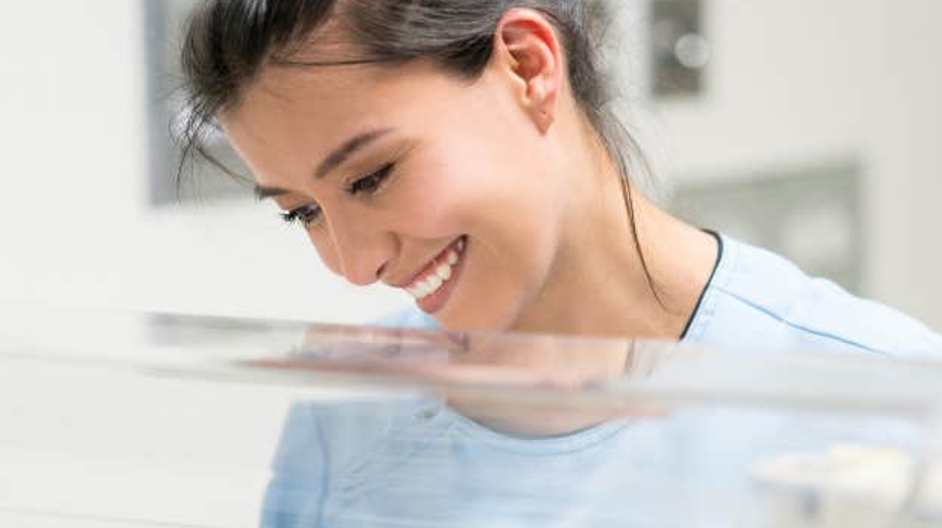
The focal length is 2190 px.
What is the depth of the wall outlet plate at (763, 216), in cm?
316.0
